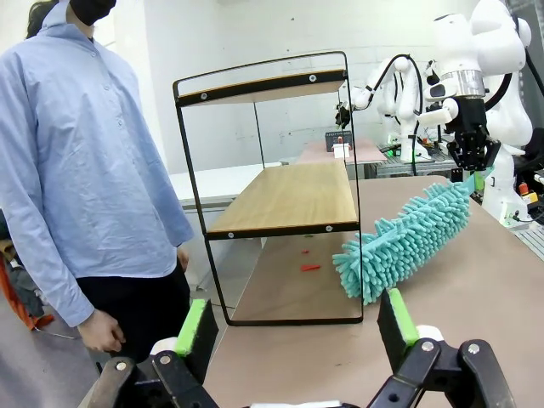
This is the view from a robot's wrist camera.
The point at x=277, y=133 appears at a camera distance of 361.6 centimeters.
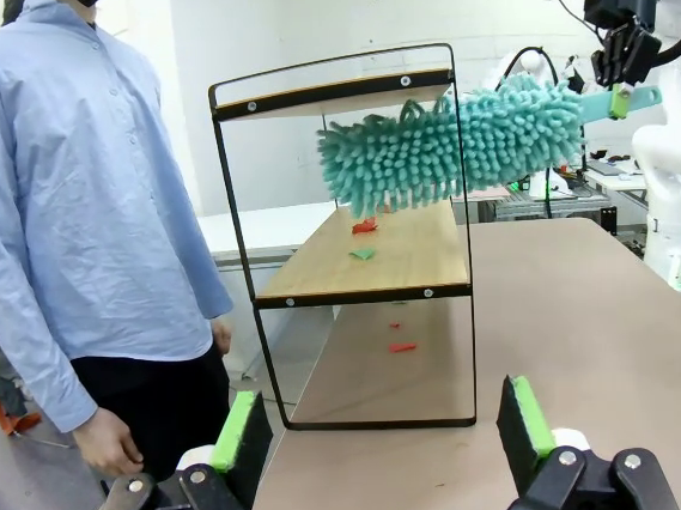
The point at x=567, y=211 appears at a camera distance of 186.3 centimeters.
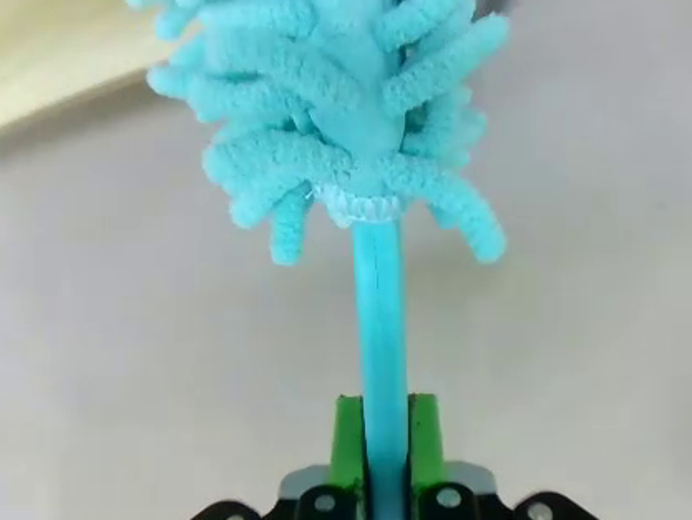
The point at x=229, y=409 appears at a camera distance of 36.9 centimeters.
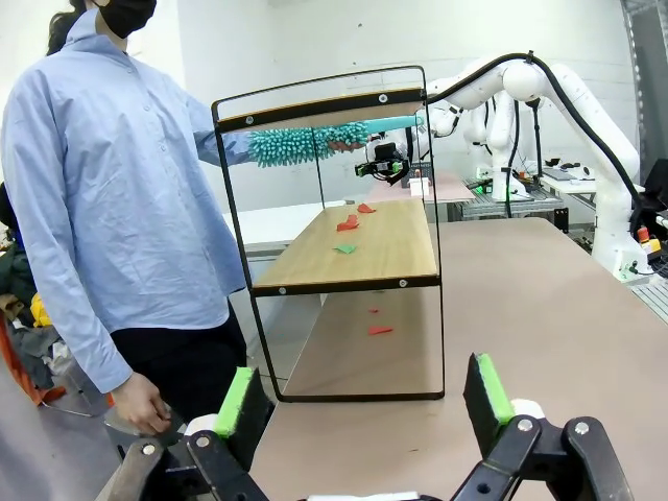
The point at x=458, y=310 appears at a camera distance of 61.2 centimeters.
